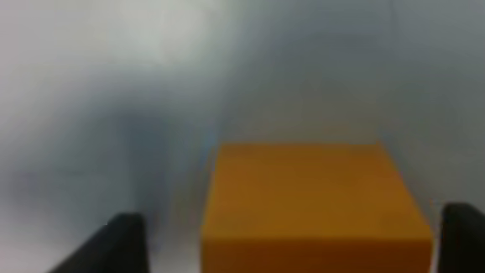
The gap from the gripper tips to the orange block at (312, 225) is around 3.0 centimeters.
